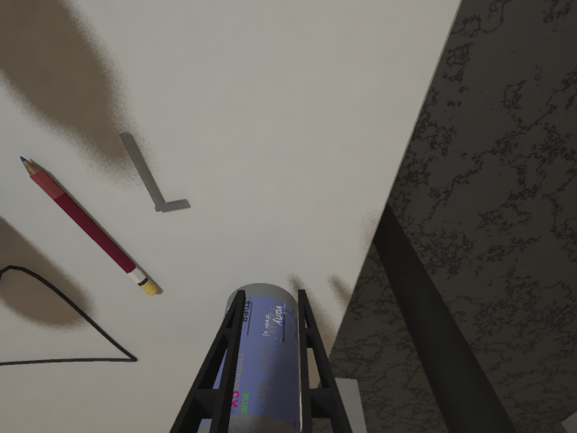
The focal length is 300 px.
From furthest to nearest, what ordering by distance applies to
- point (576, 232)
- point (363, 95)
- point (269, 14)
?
point (576, 232) → point (363, 95) → point (269, 14)

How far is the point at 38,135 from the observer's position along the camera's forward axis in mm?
187

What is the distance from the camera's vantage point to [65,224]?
222mm

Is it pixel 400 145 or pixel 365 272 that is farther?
pixel 365 272

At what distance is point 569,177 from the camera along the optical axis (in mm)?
1227

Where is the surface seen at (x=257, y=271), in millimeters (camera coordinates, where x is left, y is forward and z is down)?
(26, 247, 46)

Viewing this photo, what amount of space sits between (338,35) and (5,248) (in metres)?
0.29

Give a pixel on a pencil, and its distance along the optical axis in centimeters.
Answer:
[88, 225], 21.4 centimeters

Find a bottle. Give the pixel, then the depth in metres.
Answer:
(265, 364), 0.193 metres

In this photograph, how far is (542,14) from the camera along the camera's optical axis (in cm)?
93.0

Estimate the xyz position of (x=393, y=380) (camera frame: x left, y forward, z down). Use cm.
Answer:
(-72.4, 204.4, 113.4)

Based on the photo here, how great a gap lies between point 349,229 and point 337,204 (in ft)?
0.08

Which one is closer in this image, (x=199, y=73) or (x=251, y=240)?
(x=199, y=73)

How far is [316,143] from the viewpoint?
18.8 centimetres

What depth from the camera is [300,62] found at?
0.16 m

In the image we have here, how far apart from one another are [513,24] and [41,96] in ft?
4.20

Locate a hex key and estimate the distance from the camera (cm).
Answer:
(147,179), 19.7 cm

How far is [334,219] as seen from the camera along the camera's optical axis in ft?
0.72

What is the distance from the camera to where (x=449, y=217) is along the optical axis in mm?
1334

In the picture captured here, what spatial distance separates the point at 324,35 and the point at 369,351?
79.56 inches
